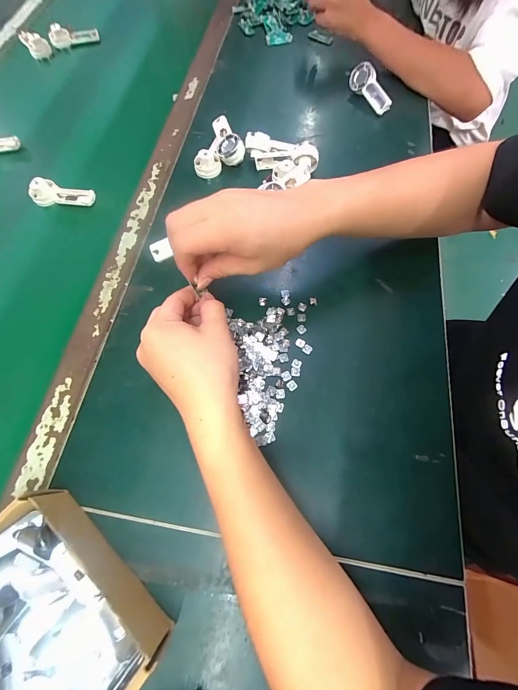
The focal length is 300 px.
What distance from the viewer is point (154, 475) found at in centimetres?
29.9

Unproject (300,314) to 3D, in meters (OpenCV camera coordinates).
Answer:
(0.052, -0.038, 0.371)

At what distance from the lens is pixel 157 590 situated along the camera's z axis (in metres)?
0.28

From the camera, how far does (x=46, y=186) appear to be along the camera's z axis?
1.433ft

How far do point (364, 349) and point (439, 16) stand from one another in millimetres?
707

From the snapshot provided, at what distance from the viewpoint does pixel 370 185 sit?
0.31 meters

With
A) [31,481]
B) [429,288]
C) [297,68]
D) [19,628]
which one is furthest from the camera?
[297,68]

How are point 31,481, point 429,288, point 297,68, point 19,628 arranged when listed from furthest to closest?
point 297,68, point 429,288, point 31,481, point 19,628

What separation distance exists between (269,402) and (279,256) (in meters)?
0.15

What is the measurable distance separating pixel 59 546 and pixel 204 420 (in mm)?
158

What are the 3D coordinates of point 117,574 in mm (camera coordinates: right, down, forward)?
(-119, 193, 259)

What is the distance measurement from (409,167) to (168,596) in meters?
0.48

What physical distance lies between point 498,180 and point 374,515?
354 millimetres

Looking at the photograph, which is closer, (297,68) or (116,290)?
(116,290)

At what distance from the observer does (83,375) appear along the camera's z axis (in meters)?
0.35

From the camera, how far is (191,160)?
46.4 centimetres

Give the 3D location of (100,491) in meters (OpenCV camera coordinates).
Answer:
(-0.156, 0.145, 0.303)

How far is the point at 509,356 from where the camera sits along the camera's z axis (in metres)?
0.24

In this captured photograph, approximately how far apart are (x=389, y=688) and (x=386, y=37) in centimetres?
79.6

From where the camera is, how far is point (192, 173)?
0.46 metres

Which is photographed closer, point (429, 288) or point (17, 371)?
point (429, 288)

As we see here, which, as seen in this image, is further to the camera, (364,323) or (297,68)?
(297,68)

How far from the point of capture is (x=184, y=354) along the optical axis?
0.837ft
